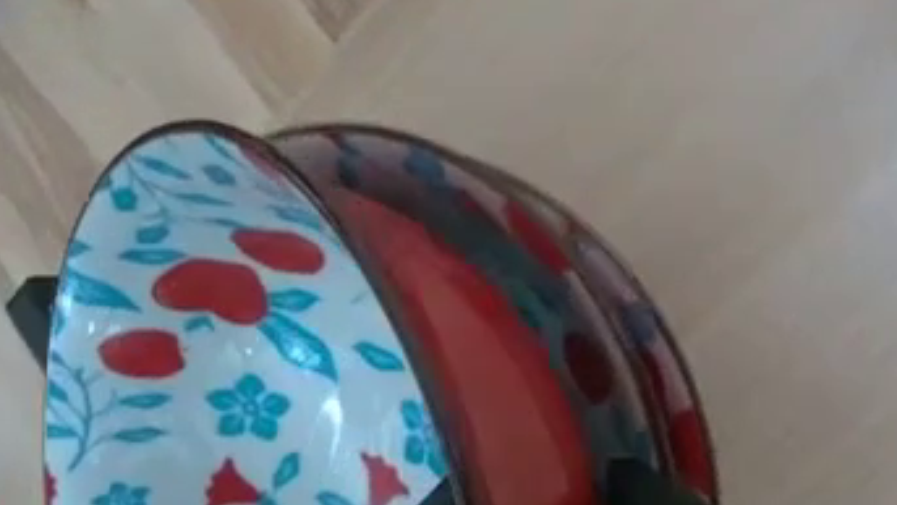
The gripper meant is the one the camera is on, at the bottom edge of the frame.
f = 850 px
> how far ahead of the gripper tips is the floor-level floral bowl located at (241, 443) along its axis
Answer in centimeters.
around 4.2 centimetres
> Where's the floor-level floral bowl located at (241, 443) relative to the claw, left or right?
left
